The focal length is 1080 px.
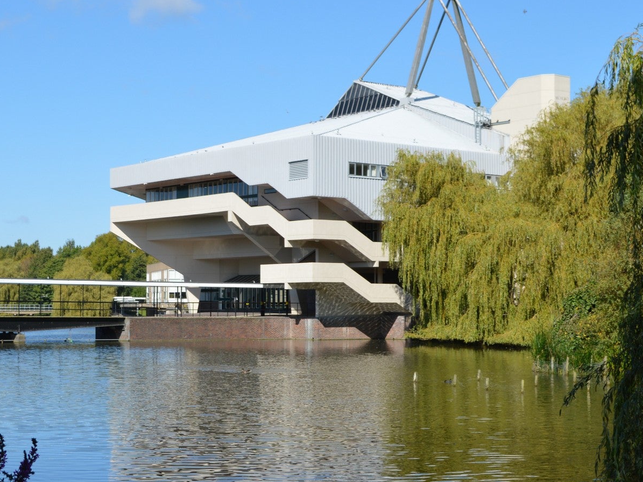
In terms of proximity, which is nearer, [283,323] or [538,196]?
[538,196]

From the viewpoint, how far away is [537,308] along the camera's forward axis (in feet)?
137

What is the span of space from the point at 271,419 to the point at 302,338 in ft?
109

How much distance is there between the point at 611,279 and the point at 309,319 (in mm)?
33698

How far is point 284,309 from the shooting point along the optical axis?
5963cm

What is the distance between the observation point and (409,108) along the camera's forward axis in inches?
2713

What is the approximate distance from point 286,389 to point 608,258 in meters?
9.05

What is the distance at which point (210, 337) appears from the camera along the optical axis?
2144 inches

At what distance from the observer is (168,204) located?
200 feet

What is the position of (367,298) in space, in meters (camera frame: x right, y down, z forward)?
(2.28, 2.87, 53.76)

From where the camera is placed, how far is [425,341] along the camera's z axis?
5221cm

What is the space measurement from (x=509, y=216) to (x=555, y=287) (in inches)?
180

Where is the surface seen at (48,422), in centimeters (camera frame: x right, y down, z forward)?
(-546, 363, 2124)

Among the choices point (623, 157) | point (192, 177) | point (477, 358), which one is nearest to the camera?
point (623, 157)

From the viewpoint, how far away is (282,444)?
18.8 m

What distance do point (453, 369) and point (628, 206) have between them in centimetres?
2268

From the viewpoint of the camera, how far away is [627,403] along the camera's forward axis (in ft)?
34.6

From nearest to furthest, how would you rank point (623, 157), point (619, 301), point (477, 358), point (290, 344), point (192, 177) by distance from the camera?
1. point (623, 157)
2. point (619, 301)
3. point (477, 358)
4. point (290, 344)
5. point (192, 177)

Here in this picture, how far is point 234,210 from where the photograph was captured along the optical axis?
56851mm

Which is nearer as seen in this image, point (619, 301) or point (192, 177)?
point (619, 301)

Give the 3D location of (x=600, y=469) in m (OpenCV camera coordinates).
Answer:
(4.00, 3.30, 15.88)

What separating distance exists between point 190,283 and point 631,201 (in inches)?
1964
